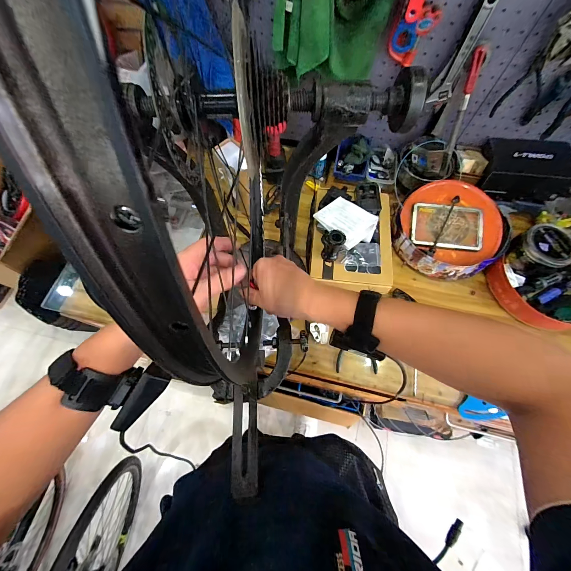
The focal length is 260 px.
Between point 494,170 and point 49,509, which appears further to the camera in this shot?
point 49,509

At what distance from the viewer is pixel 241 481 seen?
278 millimetres

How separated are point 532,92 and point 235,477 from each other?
3.385 feet

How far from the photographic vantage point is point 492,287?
728 millimetres

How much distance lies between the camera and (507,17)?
0.548 meters

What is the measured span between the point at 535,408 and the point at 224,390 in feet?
0.989

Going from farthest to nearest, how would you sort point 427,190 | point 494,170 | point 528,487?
point 494,170 → point 427,190 → point 528,487

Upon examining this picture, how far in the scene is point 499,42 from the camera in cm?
58.6

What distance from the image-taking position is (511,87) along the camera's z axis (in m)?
0.660

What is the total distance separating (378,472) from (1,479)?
47.9 cm

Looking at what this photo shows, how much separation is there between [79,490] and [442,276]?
1.778m

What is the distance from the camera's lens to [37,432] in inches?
8.64

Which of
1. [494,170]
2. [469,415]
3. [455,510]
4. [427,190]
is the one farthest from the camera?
[455,510]

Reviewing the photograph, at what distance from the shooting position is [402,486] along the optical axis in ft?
4.104

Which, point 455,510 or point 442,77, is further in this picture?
point 455,510

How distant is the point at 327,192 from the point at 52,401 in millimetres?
752

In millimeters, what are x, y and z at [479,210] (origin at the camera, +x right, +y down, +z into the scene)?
(544, -211, 728)

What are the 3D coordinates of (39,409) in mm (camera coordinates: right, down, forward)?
(-210, 106, 222)

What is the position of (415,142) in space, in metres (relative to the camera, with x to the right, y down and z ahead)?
(0.400, -0.443, 0.802)

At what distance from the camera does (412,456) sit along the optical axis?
1.285m

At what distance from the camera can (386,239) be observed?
73.9cm

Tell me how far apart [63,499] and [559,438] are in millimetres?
1797

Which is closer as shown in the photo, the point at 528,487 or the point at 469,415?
the point at 528,487
